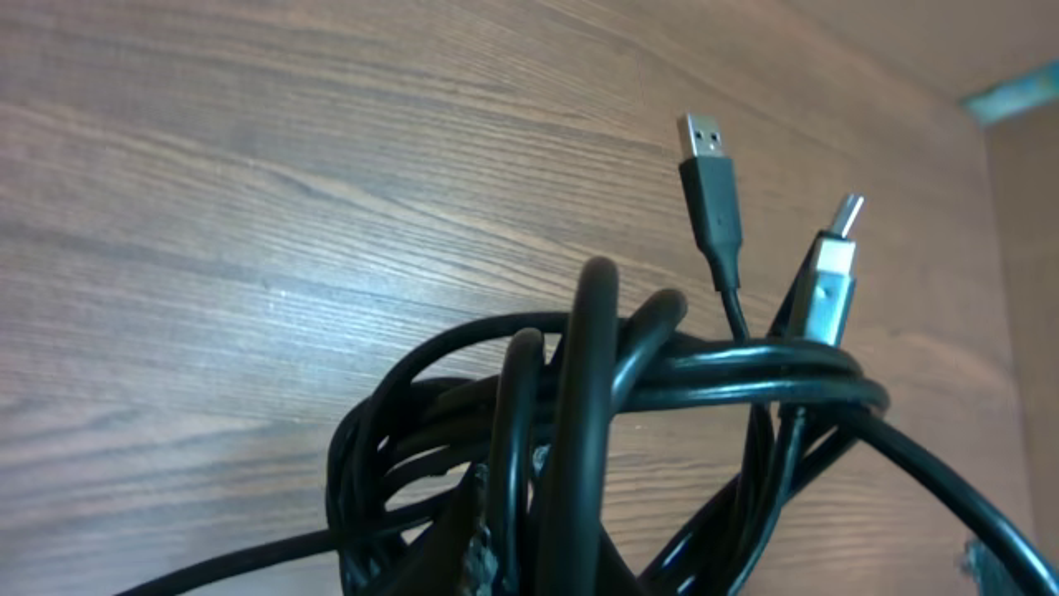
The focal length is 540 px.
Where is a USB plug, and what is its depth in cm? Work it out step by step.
Location: (709, 159)
Endpoints: (687, 207), (737, 196)
Apparent size = √((737 - 687)² + (207 - 196)²) = 51 px
Physical size ≈ 1.3 cm
Depth = focal length × physical size / apparent size = 540 × 1.3 / 51 = 13.8 cm
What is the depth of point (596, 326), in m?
0.08
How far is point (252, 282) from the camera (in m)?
0.34
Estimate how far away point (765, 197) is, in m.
0.56
